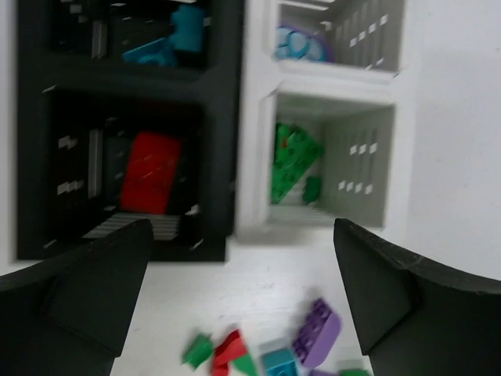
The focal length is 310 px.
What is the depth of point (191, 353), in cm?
29.8
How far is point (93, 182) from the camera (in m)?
0.239
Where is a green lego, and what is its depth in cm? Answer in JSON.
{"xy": [200, 350], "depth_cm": 29.7}
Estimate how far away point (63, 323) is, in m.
0.082
